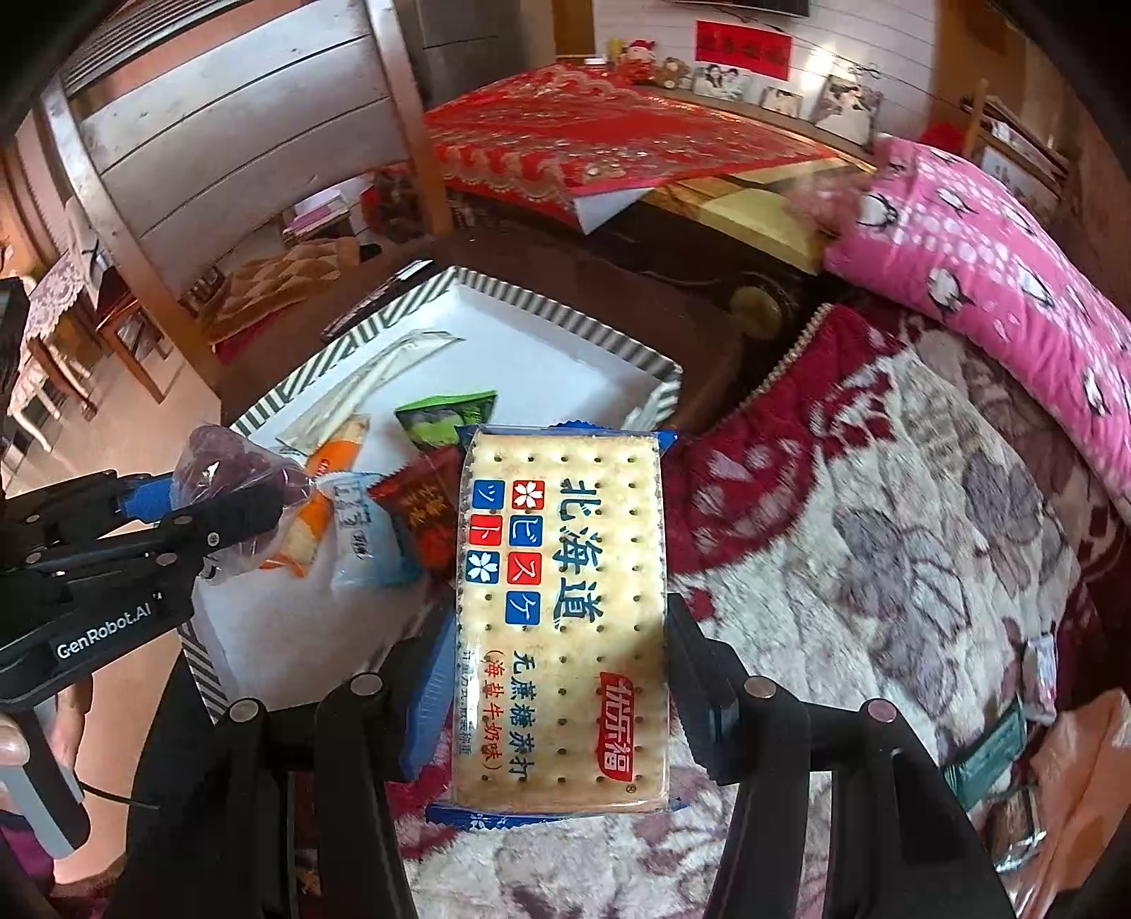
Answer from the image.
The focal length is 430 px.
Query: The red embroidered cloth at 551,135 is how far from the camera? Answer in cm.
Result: approx. 64.8 centimeters
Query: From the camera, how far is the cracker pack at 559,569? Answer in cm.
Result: approx. 11.1 centimeters
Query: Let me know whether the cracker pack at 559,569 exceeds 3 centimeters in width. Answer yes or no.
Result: yes
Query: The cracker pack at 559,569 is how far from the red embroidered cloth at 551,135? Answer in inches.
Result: approx. 35.3 inches
